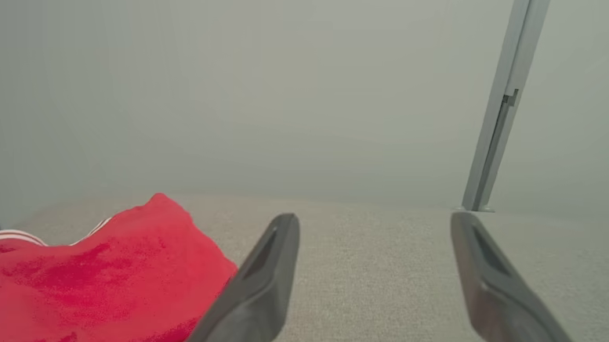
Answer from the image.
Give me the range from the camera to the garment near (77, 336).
21.6 cm
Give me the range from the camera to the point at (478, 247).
8.2 cm
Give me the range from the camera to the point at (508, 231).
43.3 cm
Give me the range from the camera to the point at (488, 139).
74.8 cm
